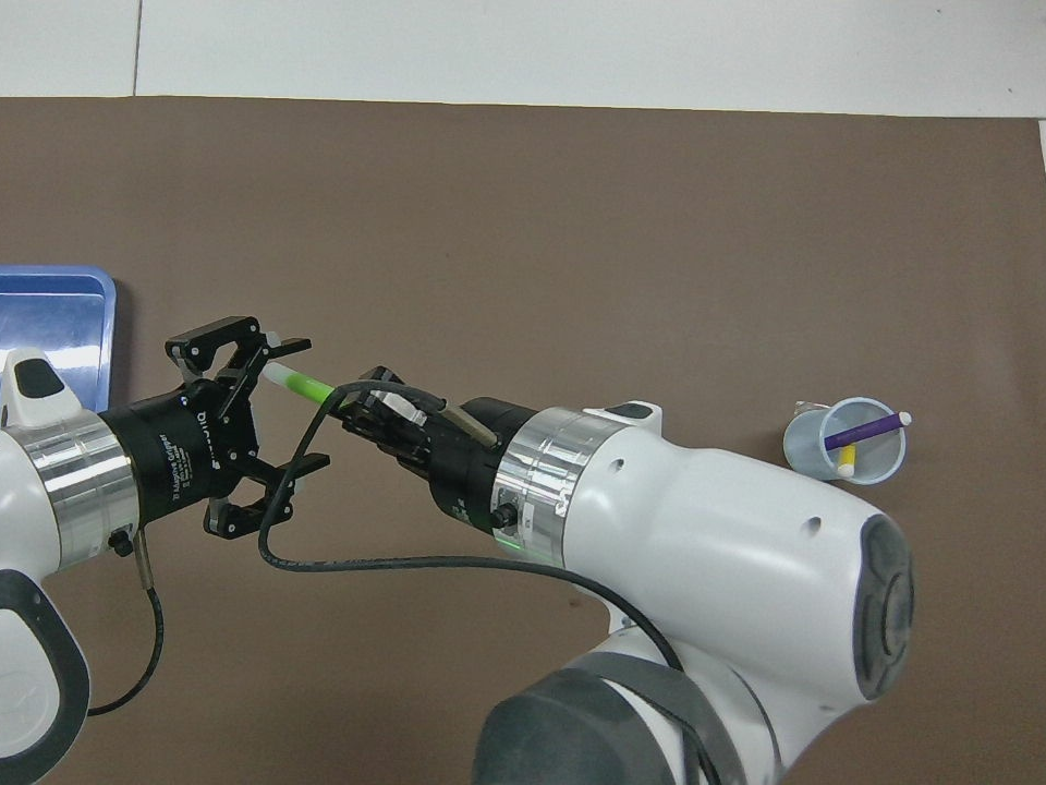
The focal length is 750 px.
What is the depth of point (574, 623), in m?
0.848
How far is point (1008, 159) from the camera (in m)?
0.932
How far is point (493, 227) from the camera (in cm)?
91.9
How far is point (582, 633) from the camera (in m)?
0.848
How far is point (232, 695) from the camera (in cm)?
82.5
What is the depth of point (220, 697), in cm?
82.5
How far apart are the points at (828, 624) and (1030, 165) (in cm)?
95.4
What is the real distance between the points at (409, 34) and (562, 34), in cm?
19.6
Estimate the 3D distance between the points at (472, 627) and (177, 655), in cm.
33.1
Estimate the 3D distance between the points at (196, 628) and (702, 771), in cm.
67.7
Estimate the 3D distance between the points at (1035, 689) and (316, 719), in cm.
81.2
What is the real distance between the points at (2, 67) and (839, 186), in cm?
105.7
